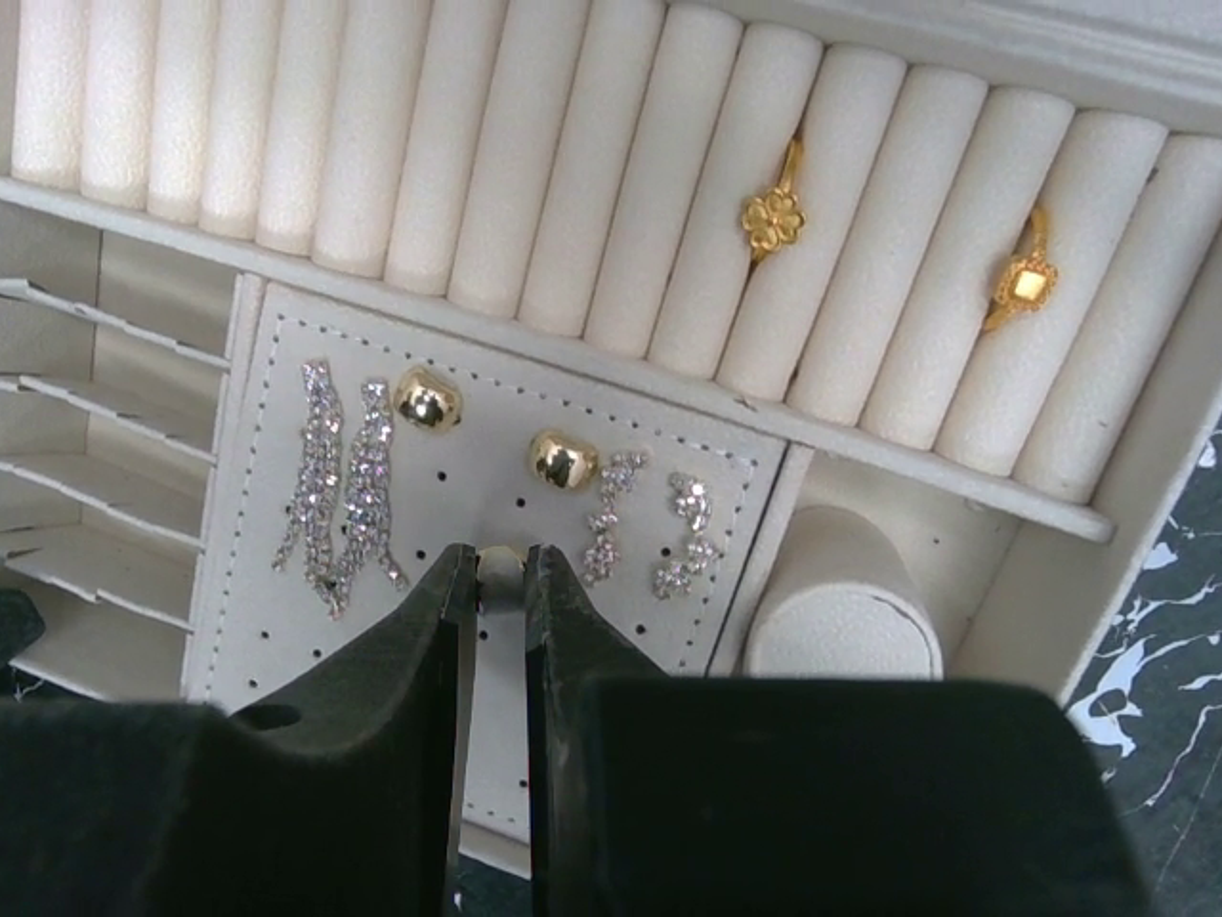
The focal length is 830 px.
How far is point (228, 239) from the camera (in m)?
0.16
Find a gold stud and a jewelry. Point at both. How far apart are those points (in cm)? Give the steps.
Gold stud: at (562, 457), depth ≈ 15.1 cm
Jewelry: at (776, 218), depth ≈ 13.7 cm
Offset across the image ≈ 5.3 cm
Depth offset = 15.1 − 13.7 = 1.4 cm
Distance = √(offset across the image² + depth offset²) = √(5.3² + 1.4²) = 5.5 cm
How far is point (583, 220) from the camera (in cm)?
14.8
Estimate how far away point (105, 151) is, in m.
0.16
